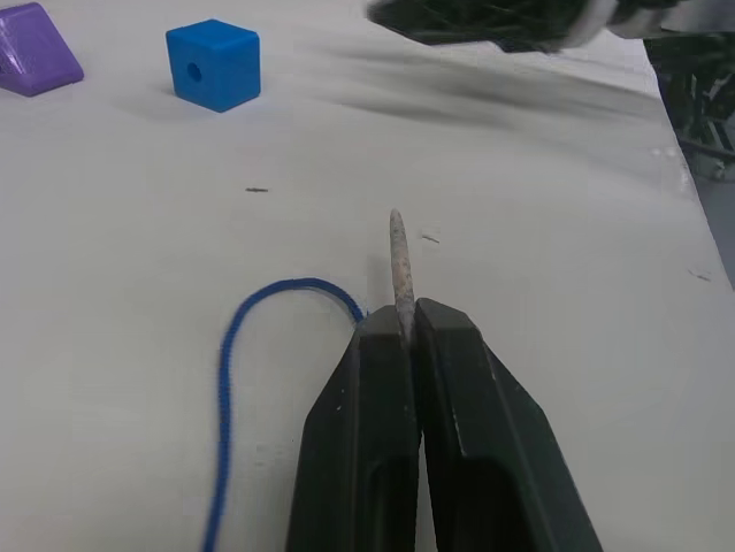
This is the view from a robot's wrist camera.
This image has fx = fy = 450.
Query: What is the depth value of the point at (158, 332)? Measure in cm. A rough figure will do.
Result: Depth: 11 cm.
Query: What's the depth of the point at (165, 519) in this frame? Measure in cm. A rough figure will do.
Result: That's 8 cm.
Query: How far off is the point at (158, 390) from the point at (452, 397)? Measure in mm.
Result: Approximately 72 mm.
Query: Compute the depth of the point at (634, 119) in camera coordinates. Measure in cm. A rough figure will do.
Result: Maybe 27 cm.
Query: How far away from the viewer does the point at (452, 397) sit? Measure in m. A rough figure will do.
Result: About 0.06 m from the camera.
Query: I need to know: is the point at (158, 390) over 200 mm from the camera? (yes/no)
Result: No.
